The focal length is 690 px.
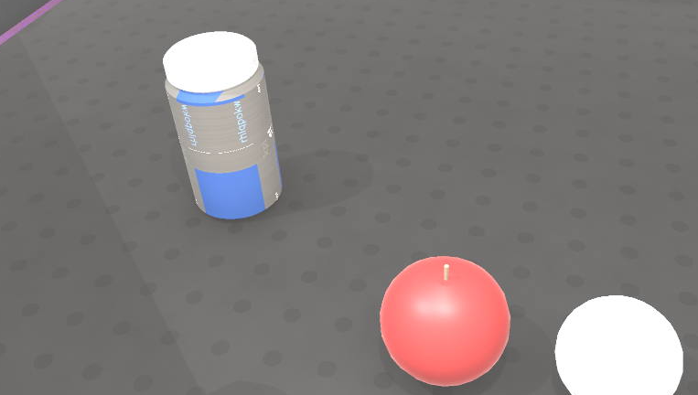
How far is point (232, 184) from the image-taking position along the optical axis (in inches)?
20.10

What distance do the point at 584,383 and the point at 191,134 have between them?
303 mm

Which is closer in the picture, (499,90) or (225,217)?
(225,217)

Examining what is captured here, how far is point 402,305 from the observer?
0.382m

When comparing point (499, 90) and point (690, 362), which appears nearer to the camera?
point (690, 362)

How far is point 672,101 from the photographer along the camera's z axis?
2.066 feet

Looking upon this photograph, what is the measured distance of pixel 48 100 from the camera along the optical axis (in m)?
0.701

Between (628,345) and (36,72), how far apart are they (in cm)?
65.9

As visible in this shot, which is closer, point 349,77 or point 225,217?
point 225,217

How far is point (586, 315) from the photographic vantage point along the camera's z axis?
1.214ft

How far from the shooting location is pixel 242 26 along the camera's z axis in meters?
0.805

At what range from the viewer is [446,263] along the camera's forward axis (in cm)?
39.4

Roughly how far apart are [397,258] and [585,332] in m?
0.164

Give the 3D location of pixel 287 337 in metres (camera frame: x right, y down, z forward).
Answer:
(-0.040, 0.091, 0.447)

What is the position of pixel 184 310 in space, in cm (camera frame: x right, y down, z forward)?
(-11.3, 7.7, 47.1)

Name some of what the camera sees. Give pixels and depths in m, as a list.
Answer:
- jar [223,123]: 0.477 m
- ball [618,357]: 0.349 m

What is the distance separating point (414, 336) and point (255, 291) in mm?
147

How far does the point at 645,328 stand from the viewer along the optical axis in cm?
35.4
